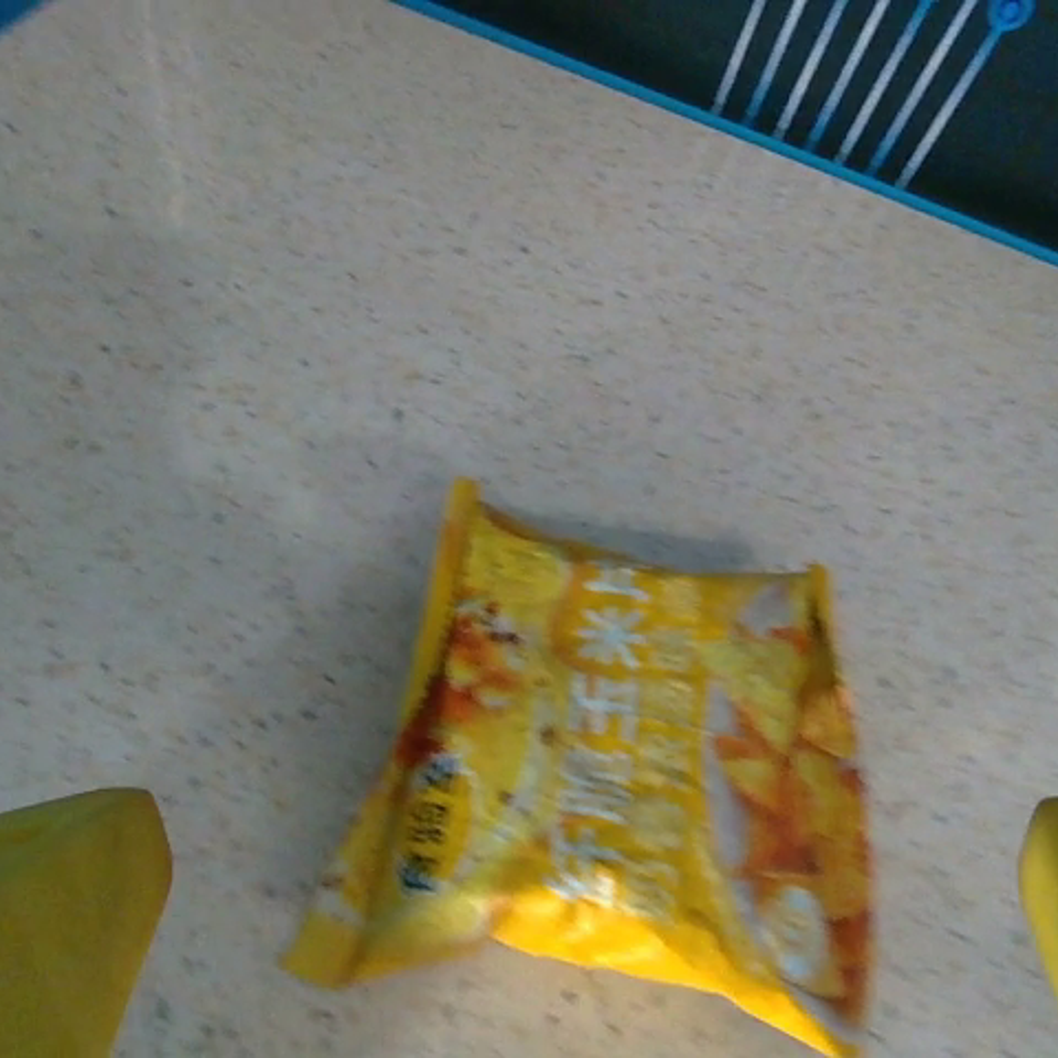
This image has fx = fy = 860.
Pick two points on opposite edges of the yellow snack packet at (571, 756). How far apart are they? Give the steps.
Real size ≈ 12.3 cm
Edge pixels: (403, 733), (863, 797)
Size in the image = sqrt((863 - 403)^2 + (797 - 733)^2) = 464 px
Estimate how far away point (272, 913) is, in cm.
21.2
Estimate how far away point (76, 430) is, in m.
0.27
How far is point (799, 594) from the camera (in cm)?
24.9
